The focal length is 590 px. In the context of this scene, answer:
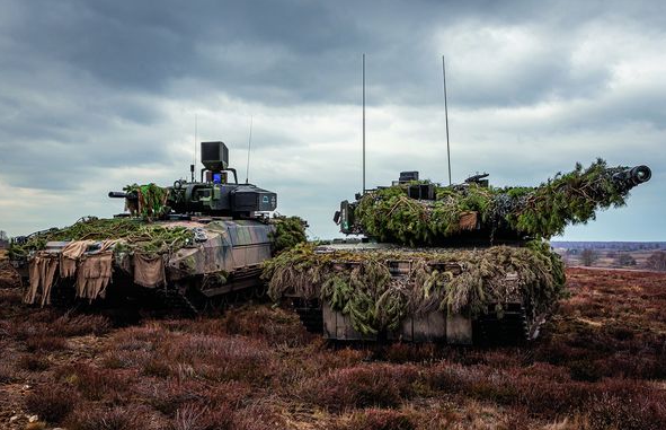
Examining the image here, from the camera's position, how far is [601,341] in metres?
9.98

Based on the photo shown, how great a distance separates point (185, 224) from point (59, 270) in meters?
2.66

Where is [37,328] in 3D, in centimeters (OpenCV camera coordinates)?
(-535, 206, 1067)

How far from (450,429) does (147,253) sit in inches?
292

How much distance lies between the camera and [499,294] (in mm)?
7473

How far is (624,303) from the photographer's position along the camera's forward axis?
15.8 meters

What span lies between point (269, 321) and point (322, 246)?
2.86m

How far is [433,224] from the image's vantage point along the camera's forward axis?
30.4 ft

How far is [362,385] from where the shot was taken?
6603 millimetres

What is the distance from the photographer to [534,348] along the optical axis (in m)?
8.90

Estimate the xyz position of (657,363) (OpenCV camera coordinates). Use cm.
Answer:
(438, 201, 797)

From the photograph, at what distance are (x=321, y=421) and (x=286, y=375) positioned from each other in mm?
1631

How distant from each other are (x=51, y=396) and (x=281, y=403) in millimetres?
2391

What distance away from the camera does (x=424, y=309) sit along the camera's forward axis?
799 centimetres

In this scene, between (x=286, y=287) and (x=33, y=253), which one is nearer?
(x=286, y=287)

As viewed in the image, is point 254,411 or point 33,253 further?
point 33,253

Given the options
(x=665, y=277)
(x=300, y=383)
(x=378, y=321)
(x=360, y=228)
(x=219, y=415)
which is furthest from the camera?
(x=665, y=277)

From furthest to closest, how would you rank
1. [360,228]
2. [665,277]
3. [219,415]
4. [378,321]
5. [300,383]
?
1. [665,277]
2. [360,228]
3. [378,321]
4. [300,383]
5. [219,415]

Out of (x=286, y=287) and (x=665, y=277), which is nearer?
(x=286, y=287)

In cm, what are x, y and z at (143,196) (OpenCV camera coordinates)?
(-423, -40, 1315)

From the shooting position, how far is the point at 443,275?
788 cm

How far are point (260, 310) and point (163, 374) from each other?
20.1 ft

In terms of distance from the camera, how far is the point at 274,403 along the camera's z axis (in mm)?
6424
